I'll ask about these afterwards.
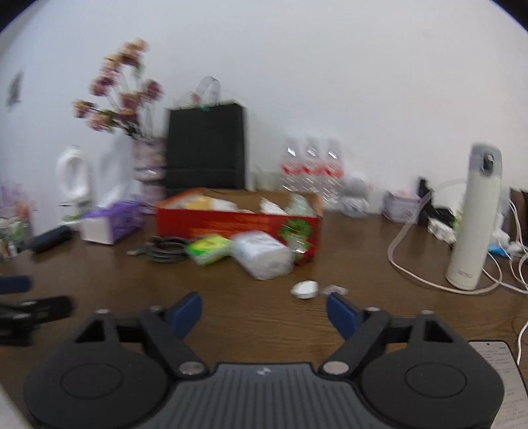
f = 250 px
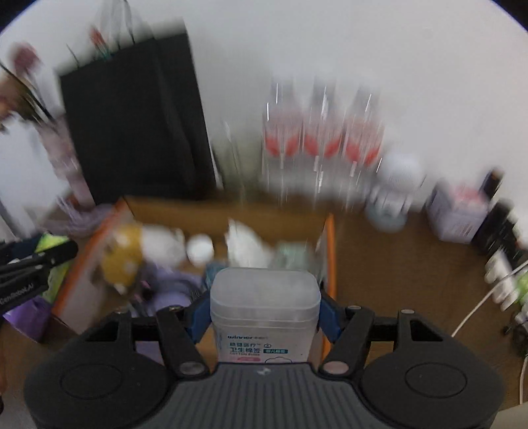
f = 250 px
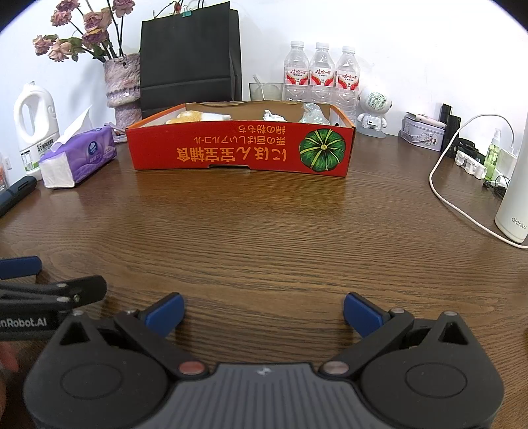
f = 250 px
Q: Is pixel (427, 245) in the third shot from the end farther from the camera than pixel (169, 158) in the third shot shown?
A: Yes
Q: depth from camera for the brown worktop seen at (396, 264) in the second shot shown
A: About 34.6 cm
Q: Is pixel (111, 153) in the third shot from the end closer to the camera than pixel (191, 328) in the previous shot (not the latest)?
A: No
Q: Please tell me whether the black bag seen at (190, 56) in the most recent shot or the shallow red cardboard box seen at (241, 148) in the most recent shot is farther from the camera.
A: The black bag
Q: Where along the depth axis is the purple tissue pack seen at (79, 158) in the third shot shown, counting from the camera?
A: About 30.7 cm
